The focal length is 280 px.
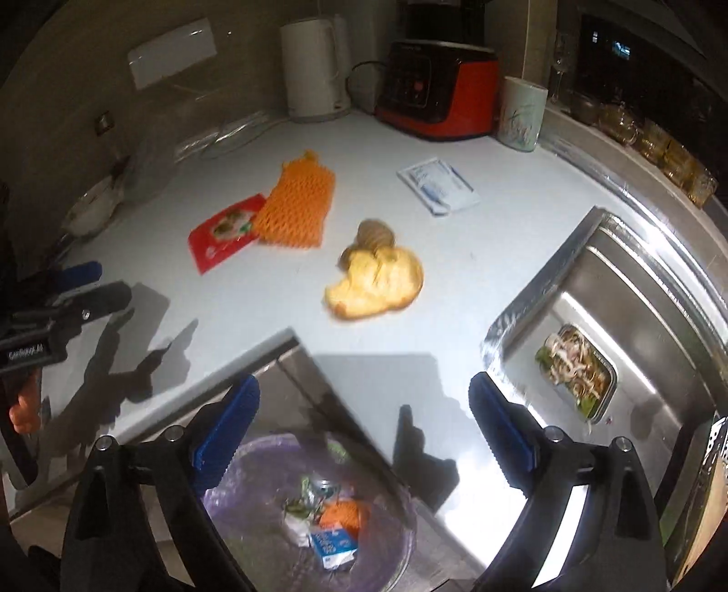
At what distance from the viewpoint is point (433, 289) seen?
24.4 cm

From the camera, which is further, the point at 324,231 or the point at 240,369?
the point at 324,231

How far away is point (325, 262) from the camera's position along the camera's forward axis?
0.270 metres

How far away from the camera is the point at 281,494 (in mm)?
403

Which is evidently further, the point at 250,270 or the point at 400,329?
the point at 250,270

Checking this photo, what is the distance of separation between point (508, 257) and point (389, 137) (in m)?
0.328

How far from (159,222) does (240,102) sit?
381 mm

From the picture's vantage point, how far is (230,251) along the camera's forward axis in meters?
0.291

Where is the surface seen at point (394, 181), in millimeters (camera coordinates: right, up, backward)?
(42, 157, -350)

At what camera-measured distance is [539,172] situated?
371 millimetres

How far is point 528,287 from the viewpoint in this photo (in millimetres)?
239

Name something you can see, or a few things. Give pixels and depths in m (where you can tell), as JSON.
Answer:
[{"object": "blue milk carton", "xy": [332, 547]}, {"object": "purple-lined bin", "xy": [391, 510], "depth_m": 0.259}]

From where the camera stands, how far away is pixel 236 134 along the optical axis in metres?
0.546

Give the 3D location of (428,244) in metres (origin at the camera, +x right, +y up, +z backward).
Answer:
(0.066, 0.056, -0.277)

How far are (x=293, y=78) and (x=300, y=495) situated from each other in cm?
84.6

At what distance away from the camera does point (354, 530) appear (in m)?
0.371

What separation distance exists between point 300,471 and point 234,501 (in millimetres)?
154

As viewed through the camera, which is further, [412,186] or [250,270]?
[412,186]
